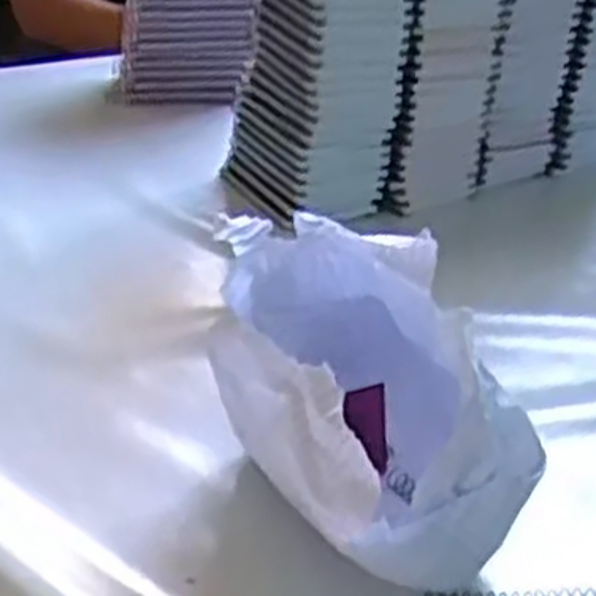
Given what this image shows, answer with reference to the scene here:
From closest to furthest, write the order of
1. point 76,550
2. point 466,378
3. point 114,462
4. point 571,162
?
point 466,378
point 76,550
point 114,462
point 571,162

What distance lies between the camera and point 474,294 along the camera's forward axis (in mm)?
1018

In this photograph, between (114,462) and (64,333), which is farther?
(64,333)

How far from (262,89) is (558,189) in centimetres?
34.7

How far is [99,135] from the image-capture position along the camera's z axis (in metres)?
1.15

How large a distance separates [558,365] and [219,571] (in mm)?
347

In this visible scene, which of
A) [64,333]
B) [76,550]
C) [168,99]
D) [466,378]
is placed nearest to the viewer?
[466,378]

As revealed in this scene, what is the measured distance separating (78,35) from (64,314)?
2.739ft

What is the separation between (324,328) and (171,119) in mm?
573

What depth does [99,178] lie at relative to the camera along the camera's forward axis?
105.7cm

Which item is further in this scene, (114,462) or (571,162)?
(571,162)

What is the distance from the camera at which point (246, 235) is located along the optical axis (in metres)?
0.64

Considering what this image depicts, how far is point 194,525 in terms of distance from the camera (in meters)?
0.61

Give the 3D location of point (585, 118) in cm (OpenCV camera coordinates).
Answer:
(28.9, -18.0, 111.1)

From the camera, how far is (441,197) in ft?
3.41

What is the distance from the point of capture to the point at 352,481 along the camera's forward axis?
0.51 m

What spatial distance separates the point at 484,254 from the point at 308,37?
0.947 ft

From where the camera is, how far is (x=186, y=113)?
1.21 m

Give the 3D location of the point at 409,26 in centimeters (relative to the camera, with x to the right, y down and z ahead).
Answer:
(9.5, -23.2, 95.1)

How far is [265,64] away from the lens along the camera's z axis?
96.4 centimetres

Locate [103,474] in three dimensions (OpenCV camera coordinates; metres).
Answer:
(-0.114, 0.104, 0.653)

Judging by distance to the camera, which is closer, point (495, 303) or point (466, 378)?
point (466, 378)

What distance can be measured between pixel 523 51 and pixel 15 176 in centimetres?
48.7
